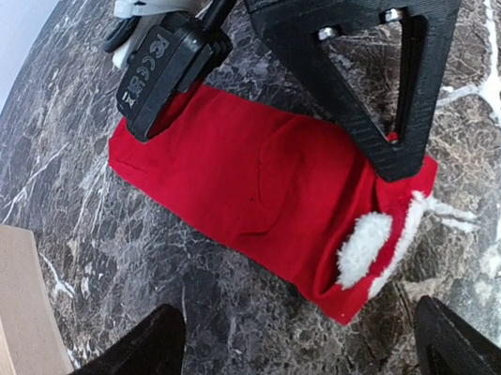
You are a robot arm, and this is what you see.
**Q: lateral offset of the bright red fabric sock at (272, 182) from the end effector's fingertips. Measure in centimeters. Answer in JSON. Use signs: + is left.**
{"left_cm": 1.2}

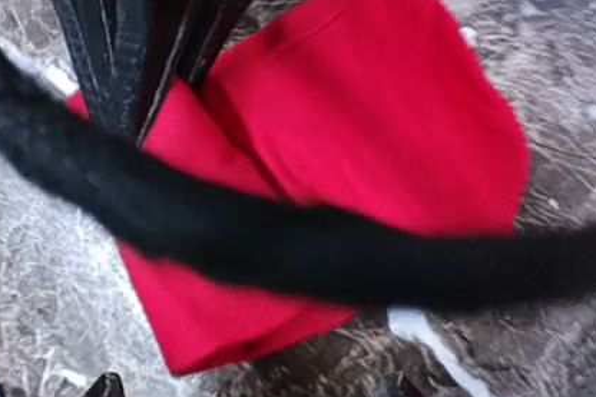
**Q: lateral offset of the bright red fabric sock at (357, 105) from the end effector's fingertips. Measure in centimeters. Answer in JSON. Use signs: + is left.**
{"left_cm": -2.6}

